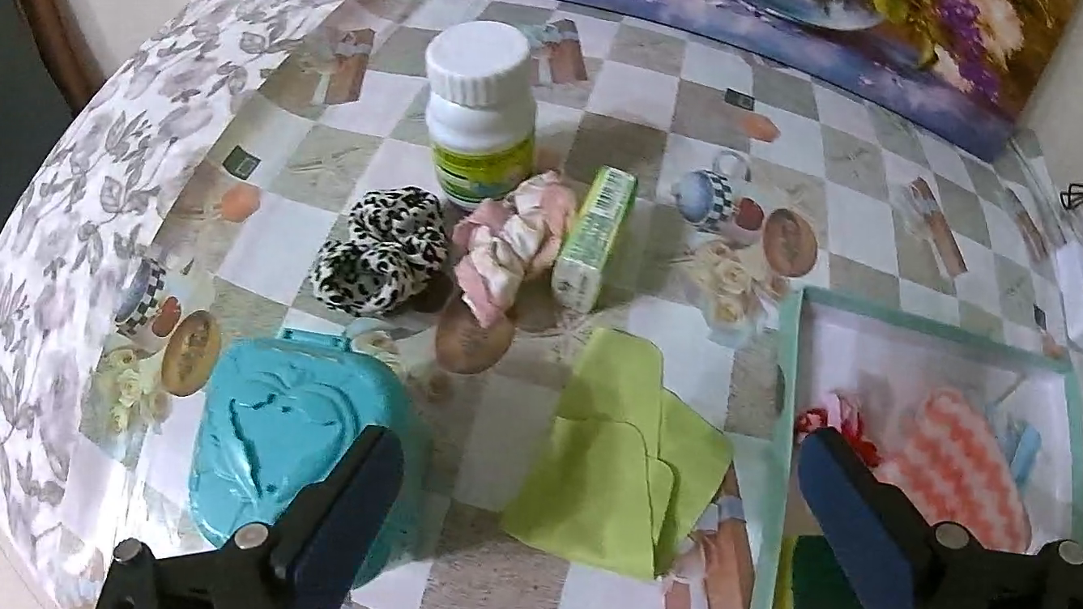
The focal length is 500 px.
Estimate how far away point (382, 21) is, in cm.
36.5
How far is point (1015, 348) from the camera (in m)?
0.263
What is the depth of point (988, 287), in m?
0.322
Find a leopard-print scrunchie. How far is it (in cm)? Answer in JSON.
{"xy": [385, 251], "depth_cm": 22.1}
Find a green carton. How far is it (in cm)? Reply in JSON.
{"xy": [596, 239], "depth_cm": 23.5}
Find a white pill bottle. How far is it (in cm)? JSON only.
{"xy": [483, 113], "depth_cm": 22.1}
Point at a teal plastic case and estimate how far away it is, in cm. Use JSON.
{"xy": [292, 441], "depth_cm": 13.3}
